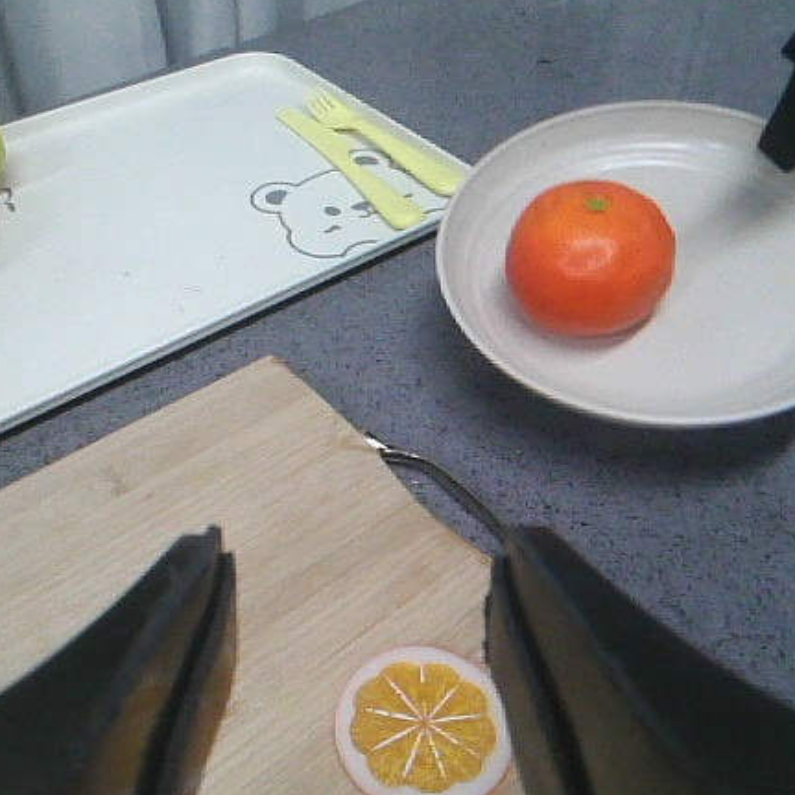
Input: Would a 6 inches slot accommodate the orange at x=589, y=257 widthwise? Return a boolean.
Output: true
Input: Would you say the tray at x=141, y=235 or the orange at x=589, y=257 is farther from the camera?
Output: tray
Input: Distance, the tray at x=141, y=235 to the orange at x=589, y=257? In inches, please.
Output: 10.7
